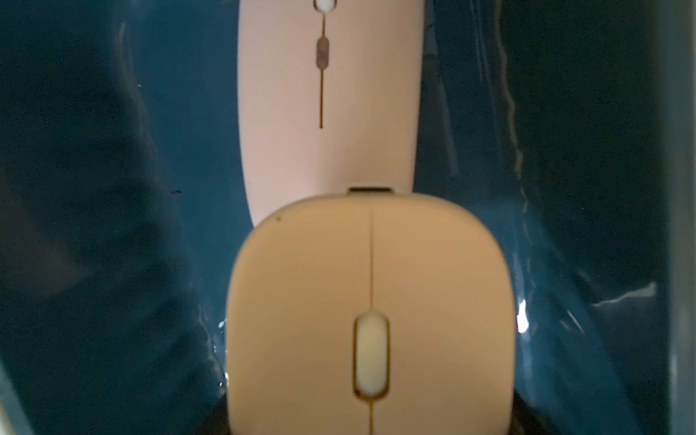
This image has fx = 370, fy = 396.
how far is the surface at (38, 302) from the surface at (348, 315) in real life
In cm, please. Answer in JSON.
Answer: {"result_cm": 9.0}
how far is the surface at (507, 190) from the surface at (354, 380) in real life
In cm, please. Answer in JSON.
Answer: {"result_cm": 9.2}
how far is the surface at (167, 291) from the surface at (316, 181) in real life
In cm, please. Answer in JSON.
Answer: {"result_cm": 7.9}
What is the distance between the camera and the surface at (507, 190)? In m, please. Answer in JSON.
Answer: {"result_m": 0.132}
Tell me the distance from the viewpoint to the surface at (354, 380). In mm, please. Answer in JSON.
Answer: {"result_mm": 70}
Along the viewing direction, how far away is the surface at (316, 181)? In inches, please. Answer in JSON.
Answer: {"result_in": 4.2}
